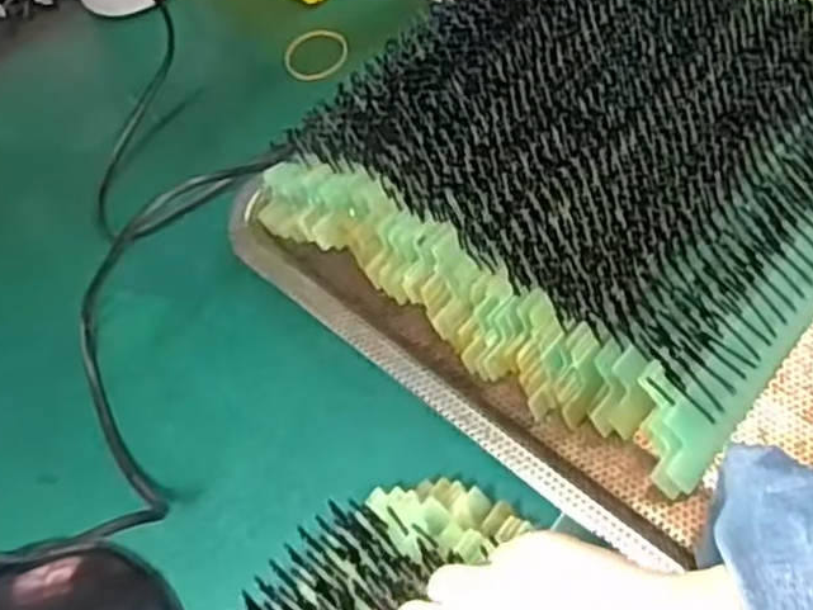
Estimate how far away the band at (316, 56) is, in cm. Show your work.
Edge pixels: (282, 56), (349, 56)
Physical span ~ 4.5 cm
Span in the image = 349 - 282 = 67 px
Focal length ~ 900 px
Distance = focal length * physical span / span in the image = 900 * 4.5 / 67 = 60.4 cm
